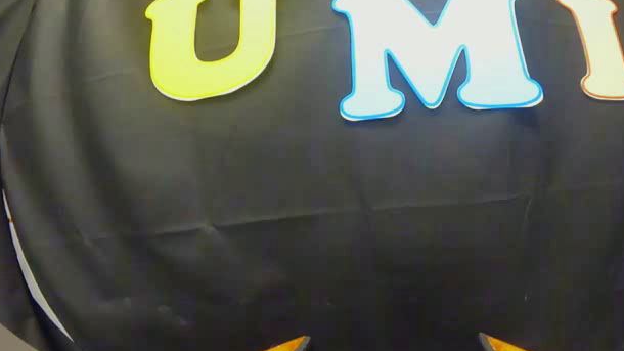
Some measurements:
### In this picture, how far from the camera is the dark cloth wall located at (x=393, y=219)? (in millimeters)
572

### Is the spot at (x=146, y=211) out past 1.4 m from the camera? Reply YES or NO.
NO

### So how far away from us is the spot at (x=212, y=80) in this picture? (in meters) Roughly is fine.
0.61

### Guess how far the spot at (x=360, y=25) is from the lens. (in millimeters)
547

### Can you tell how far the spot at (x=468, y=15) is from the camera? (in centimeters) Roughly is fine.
50

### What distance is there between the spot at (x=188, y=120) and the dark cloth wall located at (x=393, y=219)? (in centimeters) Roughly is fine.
45

